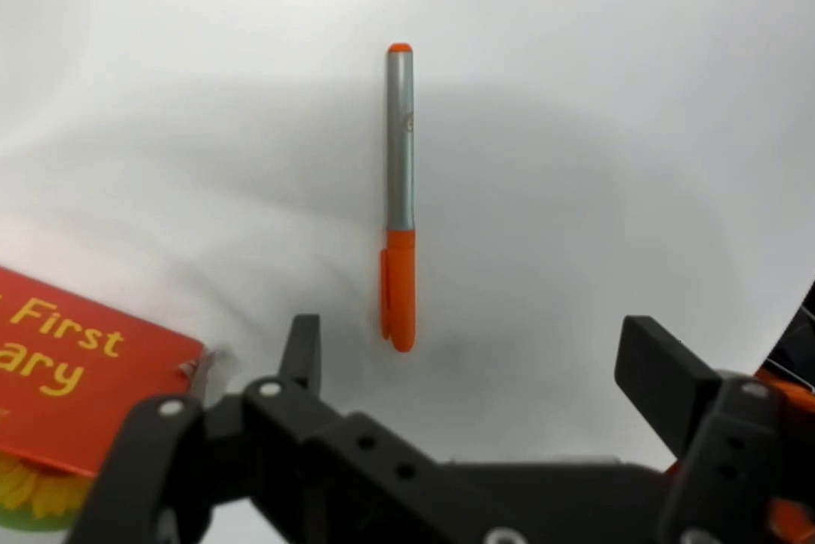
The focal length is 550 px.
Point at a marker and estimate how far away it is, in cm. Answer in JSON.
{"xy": [401, 188], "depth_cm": 24.1}
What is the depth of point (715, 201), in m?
0.262
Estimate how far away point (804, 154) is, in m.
0.256
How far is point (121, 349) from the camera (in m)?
0.239
